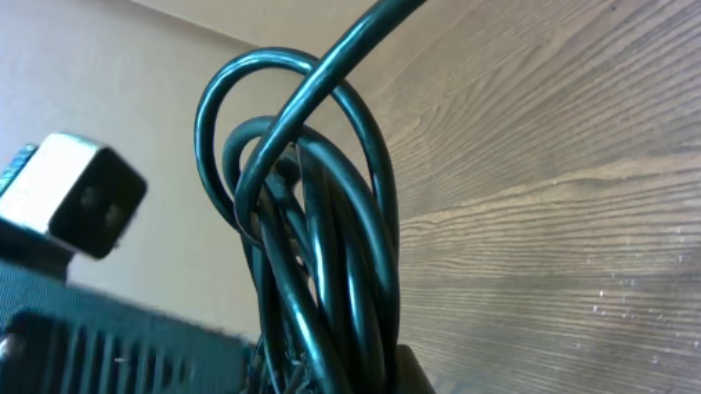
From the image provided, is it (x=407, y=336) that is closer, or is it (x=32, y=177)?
(x=32, y=177)

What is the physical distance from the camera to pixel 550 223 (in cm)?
32.1

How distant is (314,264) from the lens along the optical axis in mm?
92

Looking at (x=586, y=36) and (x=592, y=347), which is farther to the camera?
(x=586, y=36)

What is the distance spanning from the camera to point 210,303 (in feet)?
2.795

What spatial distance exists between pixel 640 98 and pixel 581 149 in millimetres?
50

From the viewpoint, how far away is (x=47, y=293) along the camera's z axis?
0.130 meters

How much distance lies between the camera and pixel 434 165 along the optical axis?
0.483 metres

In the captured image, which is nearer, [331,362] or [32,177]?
[331,362]

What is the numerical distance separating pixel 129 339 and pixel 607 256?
26.9 centimetres

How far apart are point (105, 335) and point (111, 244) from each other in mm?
89

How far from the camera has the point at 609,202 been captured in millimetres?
280

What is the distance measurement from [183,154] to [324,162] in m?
0.837

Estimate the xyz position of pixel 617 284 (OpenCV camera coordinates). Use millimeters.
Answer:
(164, 54, 264)

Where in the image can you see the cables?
[318, 235]

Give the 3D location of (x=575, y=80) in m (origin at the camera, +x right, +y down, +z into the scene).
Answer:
(0.168, -0.086, 0.323)

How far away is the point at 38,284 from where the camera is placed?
130 millimetres

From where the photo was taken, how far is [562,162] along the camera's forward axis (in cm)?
32.1
